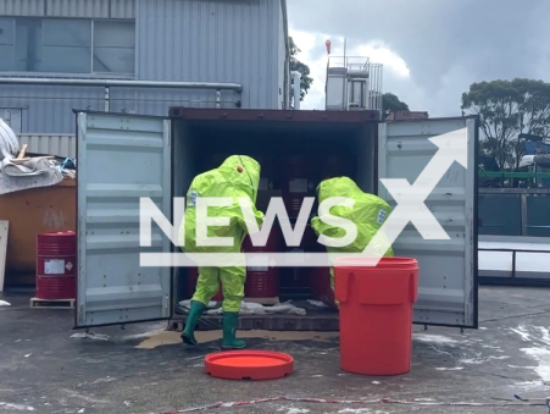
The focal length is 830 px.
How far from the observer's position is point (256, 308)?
957cm

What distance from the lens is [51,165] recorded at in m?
13.1

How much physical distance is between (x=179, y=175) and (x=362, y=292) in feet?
11.3

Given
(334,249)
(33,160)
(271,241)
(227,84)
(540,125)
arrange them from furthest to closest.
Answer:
(540,125)
(227,84)
(33,160)
(271,241)
(334,249)

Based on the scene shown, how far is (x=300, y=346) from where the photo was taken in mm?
8329

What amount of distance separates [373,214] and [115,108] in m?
9.94

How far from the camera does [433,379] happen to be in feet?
22.7

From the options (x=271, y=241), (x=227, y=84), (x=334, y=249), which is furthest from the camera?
(x=227, y=84)

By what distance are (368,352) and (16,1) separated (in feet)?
43.3

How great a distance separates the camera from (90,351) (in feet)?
26.6

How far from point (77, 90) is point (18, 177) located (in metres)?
4.52

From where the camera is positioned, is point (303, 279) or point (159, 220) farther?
point (303, 279)

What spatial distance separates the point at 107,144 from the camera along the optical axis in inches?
331

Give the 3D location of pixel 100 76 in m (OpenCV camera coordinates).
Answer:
(-3.57, -2.67, 17.23)

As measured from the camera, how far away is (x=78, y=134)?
8.20m

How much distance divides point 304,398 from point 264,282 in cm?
406

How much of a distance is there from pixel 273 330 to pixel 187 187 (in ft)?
7.14

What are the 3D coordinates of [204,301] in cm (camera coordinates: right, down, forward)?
(-67, 89, 789)

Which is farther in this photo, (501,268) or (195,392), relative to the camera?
(501,268)

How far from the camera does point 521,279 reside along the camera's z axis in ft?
49.4

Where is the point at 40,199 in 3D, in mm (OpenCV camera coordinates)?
(-3621, -112, 13040)

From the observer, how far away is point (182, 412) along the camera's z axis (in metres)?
5.76

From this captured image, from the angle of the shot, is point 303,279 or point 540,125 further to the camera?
point 540,125
